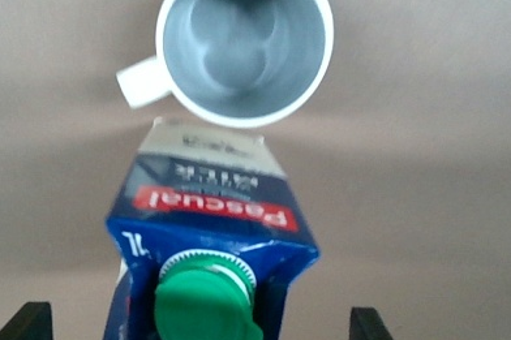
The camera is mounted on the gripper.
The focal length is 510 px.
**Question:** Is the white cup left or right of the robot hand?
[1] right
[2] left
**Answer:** [1] right

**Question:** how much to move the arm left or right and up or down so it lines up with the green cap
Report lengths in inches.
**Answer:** Right by 0.1 inches; up by 0.7 inches

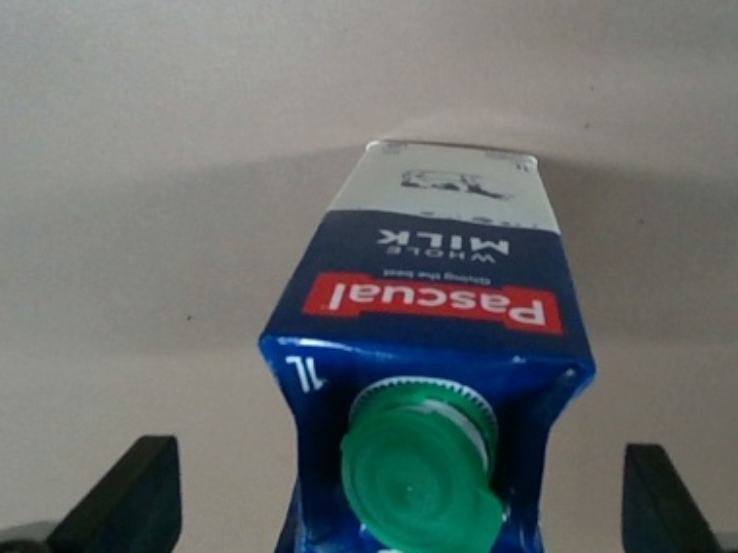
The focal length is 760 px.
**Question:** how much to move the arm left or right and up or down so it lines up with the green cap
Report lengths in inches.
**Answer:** Right by 0.2 inches; up by 0.8 inches

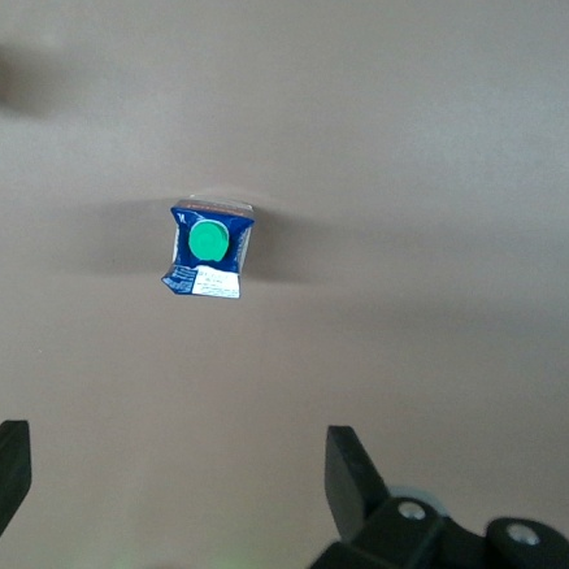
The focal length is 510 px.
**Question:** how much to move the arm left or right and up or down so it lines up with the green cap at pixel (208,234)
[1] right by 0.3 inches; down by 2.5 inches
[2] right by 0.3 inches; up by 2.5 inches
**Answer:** [2] right by 0.3 inches; up by 2.5 inches

